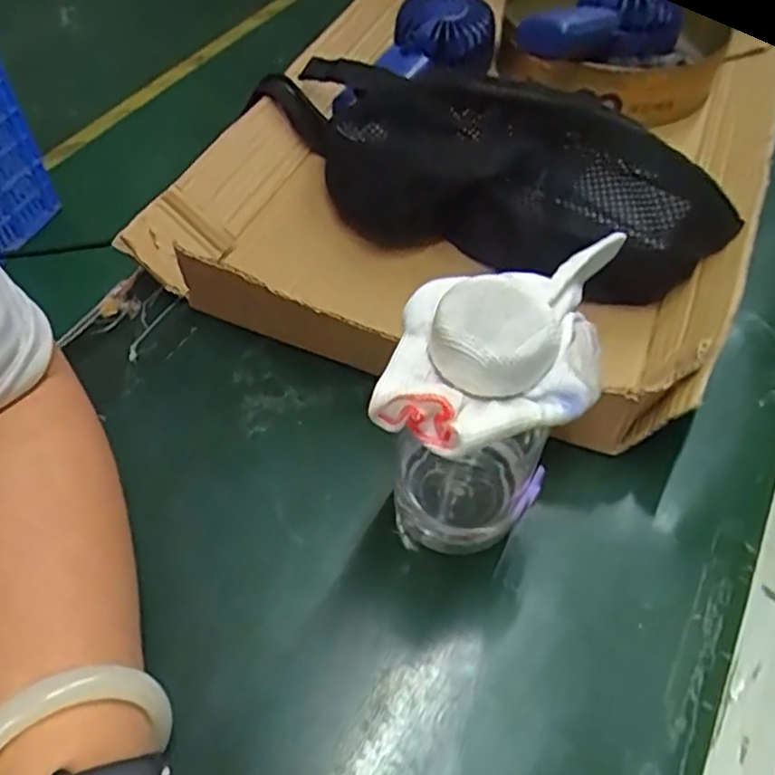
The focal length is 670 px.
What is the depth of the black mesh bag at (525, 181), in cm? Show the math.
Endpoints: (250, 96), (741, 230)
Real size: about 34.6 cm
Size in the image = sqrt((741 - 250)^2 + (230 - 96)^2) = 509 px
Distance = focal length * real size / size in the image = 670 * 34.6 / 509 = 45.5 cm
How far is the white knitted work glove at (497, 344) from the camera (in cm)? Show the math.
Endpoints: (369, 419), (624, 235)
Real size: about 11.8 cm
Size in the image = sqrt((624 - 369)^2 + (419 - 235)^2) = 314 px
Distance = focal length * real size / size in the image = 670 * 11.8 / 314 = 25.2 cm
